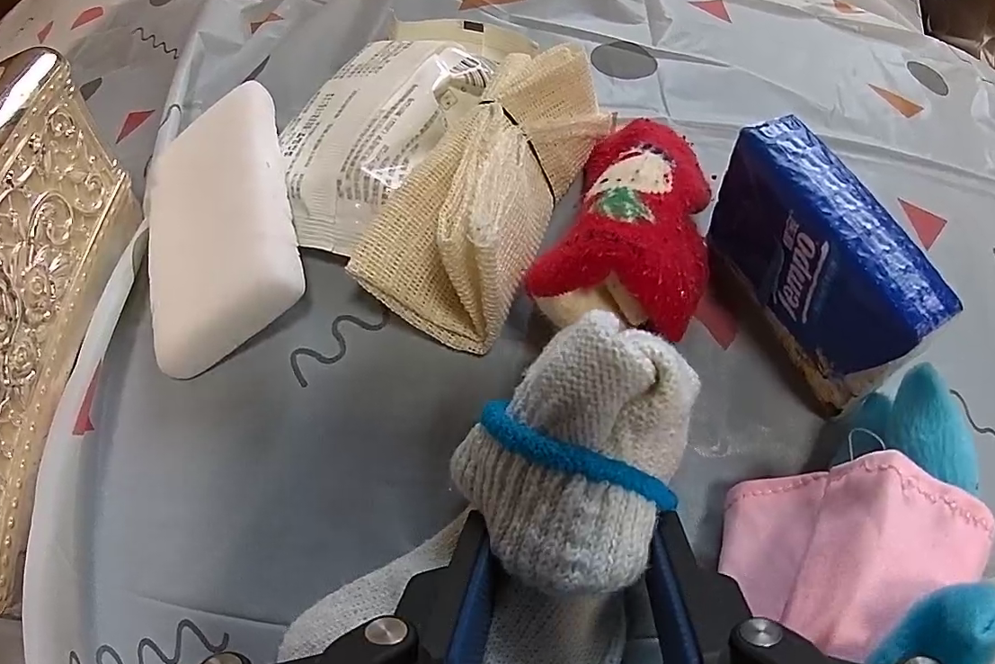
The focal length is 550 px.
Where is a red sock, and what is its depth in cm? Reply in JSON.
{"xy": [635, 231], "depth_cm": 12.7}
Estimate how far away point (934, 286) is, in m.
0.113
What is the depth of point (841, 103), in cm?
22.6
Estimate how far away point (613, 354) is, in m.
0.104
